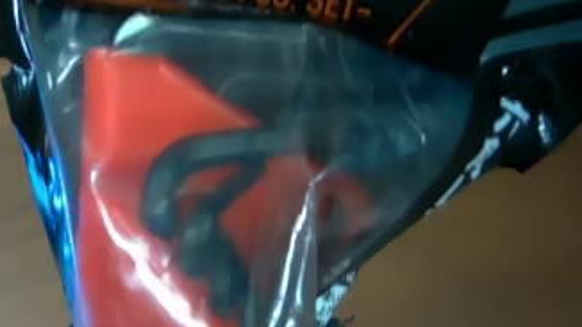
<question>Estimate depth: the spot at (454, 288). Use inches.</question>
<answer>12.5</answer>
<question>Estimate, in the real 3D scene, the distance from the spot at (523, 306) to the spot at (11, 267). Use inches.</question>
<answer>10.5</answer>
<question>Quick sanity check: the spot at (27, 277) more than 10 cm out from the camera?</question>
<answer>yep</answer>
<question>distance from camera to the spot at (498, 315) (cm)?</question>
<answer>31.7</answer>
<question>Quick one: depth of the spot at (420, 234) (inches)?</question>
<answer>12.8</answer>
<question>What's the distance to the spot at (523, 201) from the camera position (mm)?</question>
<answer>340</answer>
